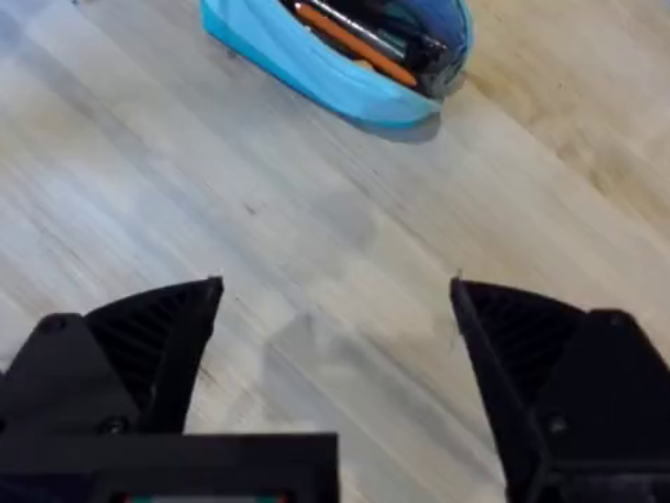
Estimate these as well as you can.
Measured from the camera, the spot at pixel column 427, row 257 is 432 mm away.
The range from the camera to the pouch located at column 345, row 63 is 388 mm.
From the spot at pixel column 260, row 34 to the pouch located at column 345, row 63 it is 76 mm.
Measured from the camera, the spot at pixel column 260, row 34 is 406 mm away.
